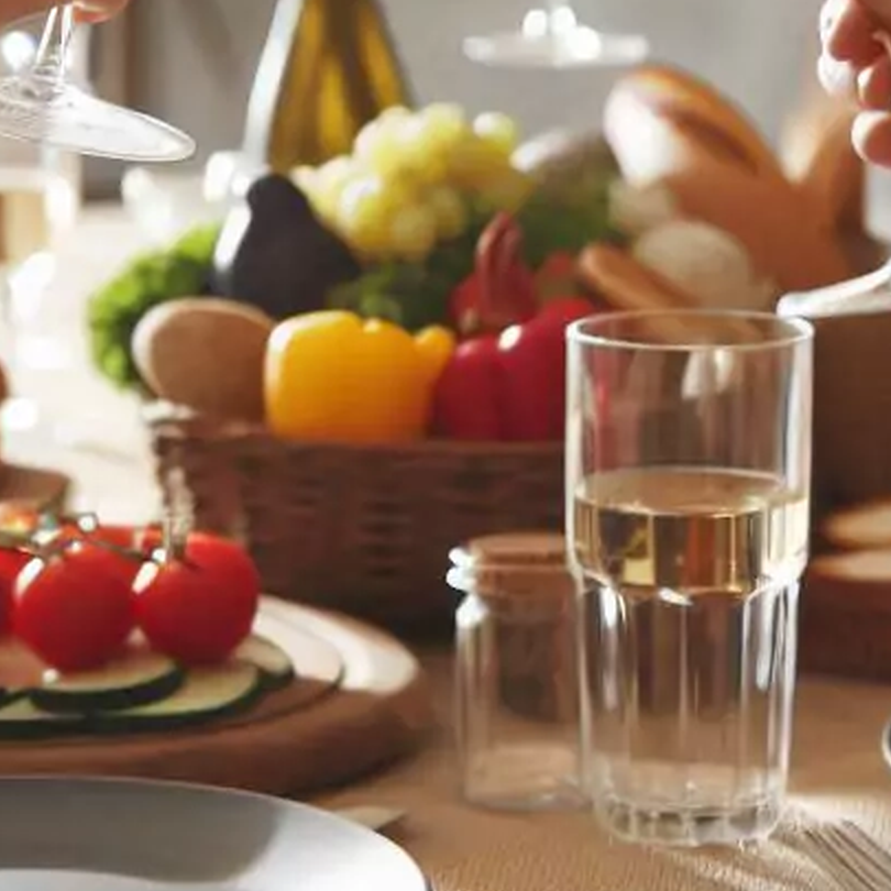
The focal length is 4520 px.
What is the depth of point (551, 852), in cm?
129.7
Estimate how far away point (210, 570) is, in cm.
138.8
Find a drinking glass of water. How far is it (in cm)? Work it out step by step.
Location: (685, 566)
Edge pixels: (685, 841), (689, 313)
Size in the image = √((689 - 685)² + (841 - 313)²) = 528 px
True size ≈ 15.5 cm
Depth = focal length × true size / size in the image = 4520 × 15.5 / 528 = 132.7 cm
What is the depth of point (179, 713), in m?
1.348
